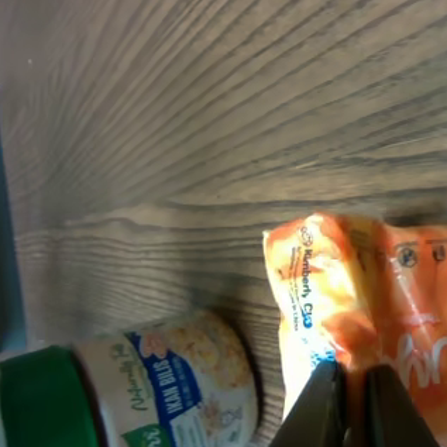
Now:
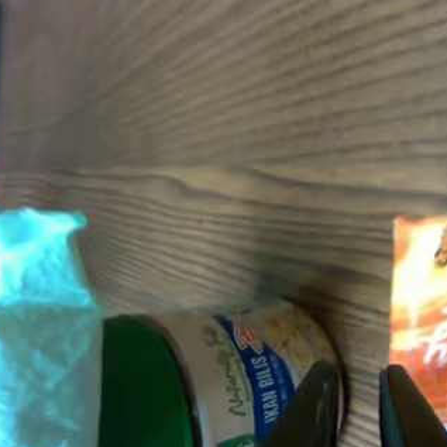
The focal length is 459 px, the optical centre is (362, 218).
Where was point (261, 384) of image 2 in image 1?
[162, 382]
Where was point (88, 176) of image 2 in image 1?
[72, 227]
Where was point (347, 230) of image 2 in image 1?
[235, 242]
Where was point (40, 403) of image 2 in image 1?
out of view
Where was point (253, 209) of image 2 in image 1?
[176, 235]
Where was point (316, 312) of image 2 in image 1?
[228, 315]
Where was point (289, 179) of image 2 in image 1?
[193, 206]
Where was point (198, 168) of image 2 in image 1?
[137, 207]
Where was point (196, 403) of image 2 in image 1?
[99, 405]
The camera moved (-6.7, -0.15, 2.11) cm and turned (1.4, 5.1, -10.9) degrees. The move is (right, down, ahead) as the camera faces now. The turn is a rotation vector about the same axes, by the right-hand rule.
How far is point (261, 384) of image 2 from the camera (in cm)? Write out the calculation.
In image 1: (162, 382)
Lens distortion: small
With the camera's turn undone = (162, 382) rotated by (-1.4, -5.1, 10.9) degrees = (79, 356)
Parallax in x = 79 - 261 = -182 px
Pixels from centre = 79 - 362 = -283 px
Depth = (focal length * move right - pixels from centre * move ahead) / parallax = (459 * (-6.7) - (-283) * 2.11) / (-182) = (-3075.3 - (-597.13)) / (-182) = -2478.17 / (-182) = 13.6 cm
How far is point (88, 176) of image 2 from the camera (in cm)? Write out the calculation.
In image 1: (72, 227)
Lens distortion: small
With the camera's turn undone = (72, 227) rotated by (-1.4, -5.1, 10.9) degrees = (14, 177)
Parallax in x = 14 - 88 = -74 px
Pixels from centre = 14 - 362 = -348 px
Depth = (focal length * move right - pixels from centre * move ahead) / parallax = (459 * (-6.7) - (-348) * 2.11) / (-74) = (-3075.3 - (-734.28)) / (-74) = -2341.02 / (-74) = 31.6 cm
